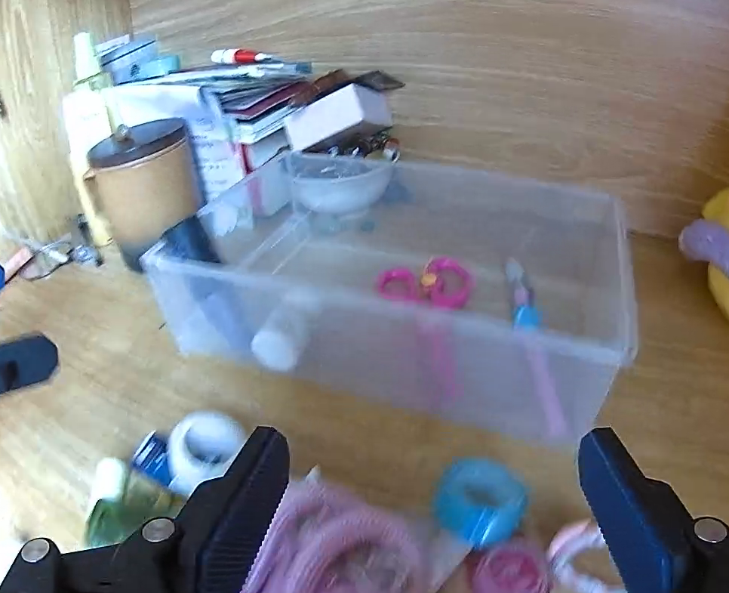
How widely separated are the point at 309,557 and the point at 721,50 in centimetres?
43.1

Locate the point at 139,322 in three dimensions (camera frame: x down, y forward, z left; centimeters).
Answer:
(1.8, 33.1, 17.5)

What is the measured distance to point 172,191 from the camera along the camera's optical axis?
348 mm

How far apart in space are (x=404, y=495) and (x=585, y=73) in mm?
345

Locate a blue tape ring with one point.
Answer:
[481, 500]

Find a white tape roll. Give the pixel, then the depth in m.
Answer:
[204, 438], 0.208 m

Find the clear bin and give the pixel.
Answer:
(591, 285)

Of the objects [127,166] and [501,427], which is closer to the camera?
[501,427]

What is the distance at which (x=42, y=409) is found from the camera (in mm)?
263

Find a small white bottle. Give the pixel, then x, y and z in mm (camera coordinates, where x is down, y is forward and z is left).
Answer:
(277, 341), at (24, 251, 48)

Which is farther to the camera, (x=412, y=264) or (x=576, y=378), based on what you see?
(x=412, y=264)

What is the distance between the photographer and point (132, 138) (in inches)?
13.13

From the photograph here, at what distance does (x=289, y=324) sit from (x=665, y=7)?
0.36 meters

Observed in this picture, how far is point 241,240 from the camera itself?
330mm

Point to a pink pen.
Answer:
[527,315]

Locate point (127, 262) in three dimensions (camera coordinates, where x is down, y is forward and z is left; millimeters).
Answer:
(-32, 380, 213)

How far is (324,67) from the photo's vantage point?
42.3 centimetres

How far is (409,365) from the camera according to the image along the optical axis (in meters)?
0.22

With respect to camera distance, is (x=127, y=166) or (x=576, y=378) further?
(x=127, y=166)

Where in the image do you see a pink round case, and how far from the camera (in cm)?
(511, 584), 15.1 cm

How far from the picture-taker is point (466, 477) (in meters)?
0.18

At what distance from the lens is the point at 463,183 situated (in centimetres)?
31.4

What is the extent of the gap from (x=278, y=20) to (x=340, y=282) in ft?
0.94
